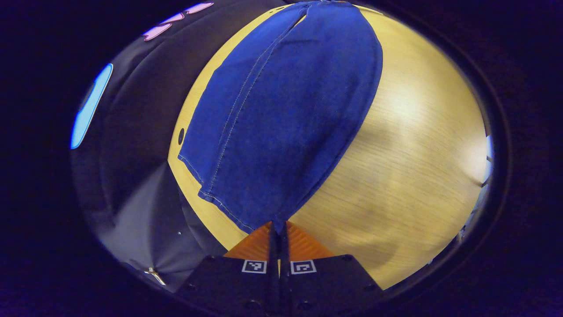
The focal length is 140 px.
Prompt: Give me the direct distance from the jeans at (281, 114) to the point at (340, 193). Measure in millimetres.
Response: Approximately 110 millimetres.

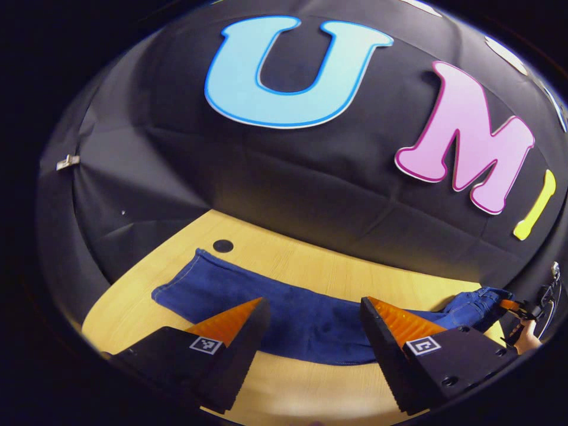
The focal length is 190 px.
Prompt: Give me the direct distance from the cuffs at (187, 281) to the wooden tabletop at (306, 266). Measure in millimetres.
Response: Approximately 288 millimetres.

